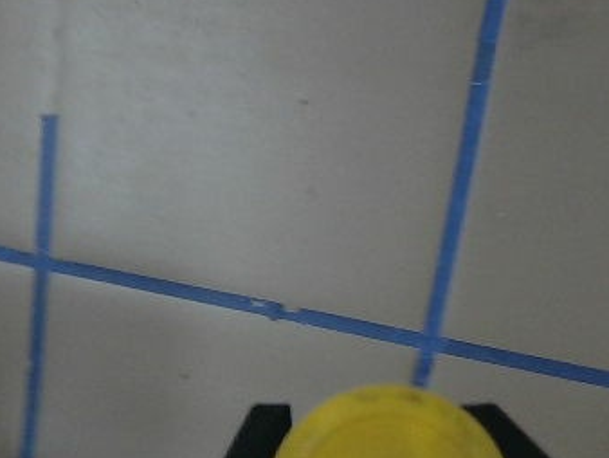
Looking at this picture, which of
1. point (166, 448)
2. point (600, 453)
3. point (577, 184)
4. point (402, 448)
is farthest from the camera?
point (166, 448)

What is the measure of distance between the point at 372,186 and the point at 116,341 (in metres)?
0.20

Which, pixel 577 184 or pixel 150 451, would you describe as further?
pixel 150 451

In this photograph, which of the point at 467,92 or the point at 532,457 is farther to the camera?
the point at 467,92

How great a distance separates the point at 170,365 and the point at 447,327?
0.581ft

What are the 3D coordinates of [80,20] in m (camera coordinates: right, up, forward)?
(-0.130, 0.121, 0.477)

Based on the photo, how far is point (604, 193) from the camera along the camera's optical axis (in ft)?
1.47

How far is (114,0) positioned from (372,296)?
22.7cm

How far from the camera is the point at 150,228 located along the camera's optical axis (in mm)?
512

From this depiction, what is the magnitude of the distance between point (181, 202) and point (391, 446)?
0.38m

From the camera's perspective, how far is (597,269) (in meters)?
0.46

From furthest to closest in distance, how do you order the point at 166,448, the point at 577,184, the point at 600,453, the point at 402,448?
the point at 166,448
the point at 600,453
the point at 577,184
the point at 402,448

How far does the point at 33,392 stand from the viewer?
1.870 ft

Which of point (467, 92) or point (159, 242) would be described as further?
point (159, 242)

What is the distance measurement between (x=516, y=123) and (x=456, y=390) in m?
0.16

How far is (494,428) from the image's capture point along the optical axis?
148mm

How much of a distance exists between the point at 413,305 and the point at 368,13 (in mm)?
171

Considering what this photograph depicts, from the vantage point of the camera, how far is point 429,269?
1.584 feet

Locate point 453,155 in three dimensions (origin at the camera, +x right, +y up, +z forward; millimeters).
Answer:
(82, 40, 458)

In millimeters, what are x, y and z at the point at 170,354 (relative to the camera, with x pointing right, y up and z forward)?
(-84, -78, 538)

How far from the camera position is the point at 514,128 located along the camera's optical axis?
44.5 centimetres

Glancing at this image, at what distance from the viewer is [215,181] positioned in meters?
0.49

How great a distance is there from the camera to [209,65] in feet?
1.54
